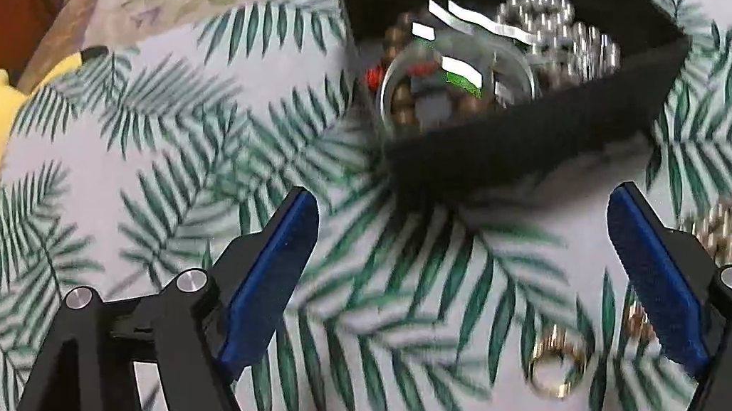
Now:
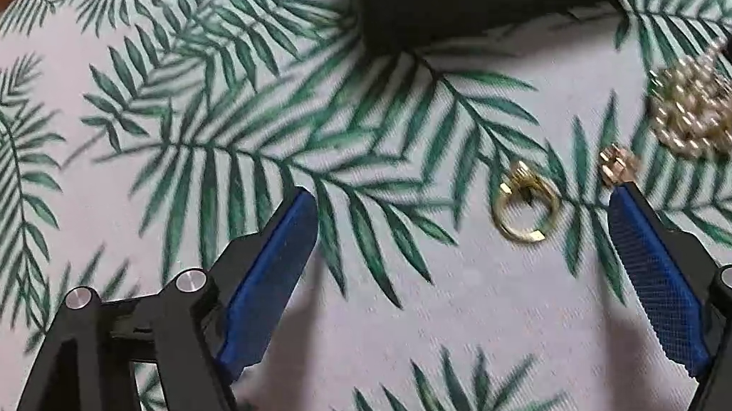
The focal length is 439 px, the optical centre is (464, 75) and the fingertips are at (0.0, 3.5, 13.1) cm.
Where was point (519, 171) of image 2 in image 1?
[550, 337]
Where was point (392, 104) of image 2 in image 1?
[429, 264]
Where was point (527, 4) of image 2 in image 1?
[559, 145]
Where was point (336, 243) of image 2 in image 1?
[383, 398]
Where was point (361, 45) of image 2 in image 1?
[393, 198]
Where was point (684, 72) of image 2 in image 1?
[714, 215]
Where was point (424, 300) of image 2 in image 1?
out of view
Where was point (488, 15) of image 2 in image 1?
[520, 167]
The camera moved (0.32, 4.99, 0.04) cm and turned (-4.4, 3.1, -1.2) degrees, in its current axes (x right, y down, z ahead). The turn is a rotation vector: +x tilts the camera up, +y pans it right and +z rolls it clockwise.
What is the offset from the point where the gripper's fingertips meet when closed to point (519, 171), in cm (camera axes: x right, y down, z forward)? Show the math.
Match in image 1: (550, 337)
Lens distortion: too large to triangulate
Depth by eye ≈ 14.5 cm
Right of the camera = (x - centre x) · depth / focal length = (519 - 464) · 14.5 / 439 = 1.8 cm
Down from the camera = (y - centre y) · depth / focal length = (171 - 75) · 14.5 / 439 = 3.2 cm
Offset = (right, down, depth) - fingertips = (1.8, 3.2, 14.5) - (0.0, 3.5, 13.1) = (1.8, -0.3, 1.4) cm
Between the fingers? maybe
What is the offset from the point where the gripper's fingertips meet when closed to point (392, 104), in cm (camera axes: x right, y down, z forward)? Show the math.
Match in image 1: (429, 264)
Lens distortion: too large to triangulate
Depth by eye ≈ 16.2 cm
Right of the camera = (x - centre x) · depth / focal length = (392 - 464) · 16.2 / 439 = -2.7 cm
Down from the camera = (y - centre y) · depth / focal length = (104 - 75) · 16.2 / 439 = 1.1 cm
Offset = (right, down, depth) - fingertips = (-2.7, 1.1, 16.2) - (0.0, 3.5, 13.1) = (-2.7, -2.4, 3.1) cm
Between the fingers? no
